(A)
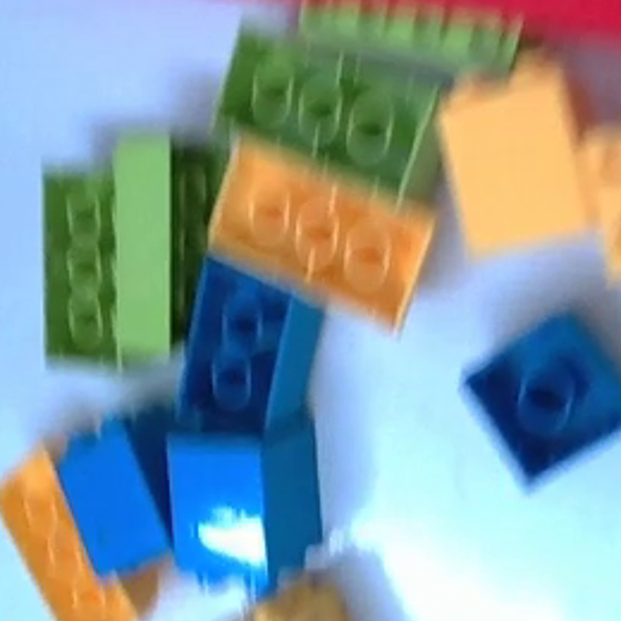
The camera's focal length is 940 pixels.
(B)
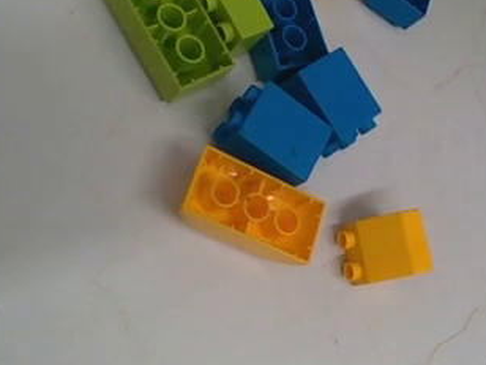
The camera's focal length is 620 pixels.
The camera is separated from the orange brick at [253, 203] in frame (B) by 28 centimeters.
